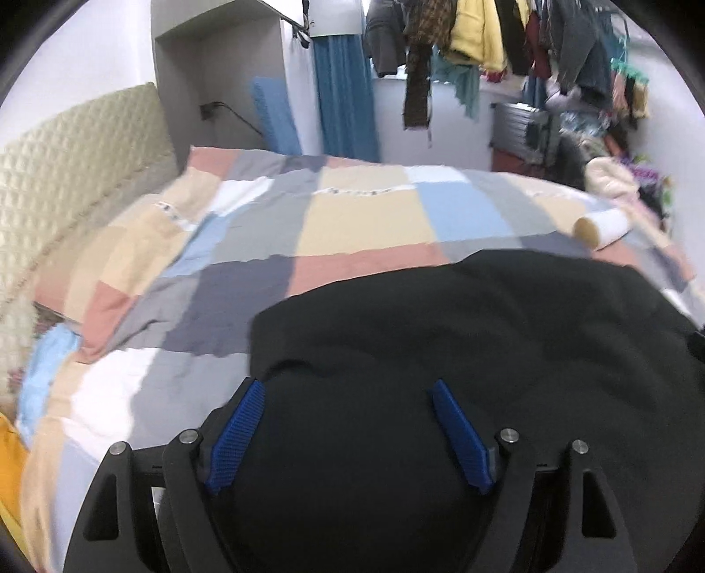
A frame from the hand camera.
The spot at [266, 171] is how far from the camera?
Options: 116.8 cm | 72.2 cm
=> 72.2 cm
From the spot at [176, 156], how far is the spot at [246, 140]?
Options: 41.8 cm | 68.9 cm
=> 41.8 cm
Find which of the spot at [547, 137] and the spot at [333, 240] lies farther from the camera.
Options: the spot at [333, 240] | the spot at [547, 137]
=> the spot at [547, 137]
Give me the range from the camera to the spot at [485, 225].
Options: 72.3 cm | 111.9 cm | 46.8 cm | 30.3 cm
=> 46.8 cm
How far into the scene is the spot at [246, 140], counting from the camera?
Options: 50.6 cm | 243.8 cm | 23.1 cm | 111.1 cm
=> 111.1 cm
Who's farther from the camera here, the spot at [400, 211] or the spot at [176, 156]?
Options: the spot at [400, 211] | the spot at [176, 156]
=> the spot at [176, 156]
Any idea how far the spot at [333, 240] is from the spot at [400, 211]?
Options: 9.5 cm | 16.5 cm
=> 16.5 cm
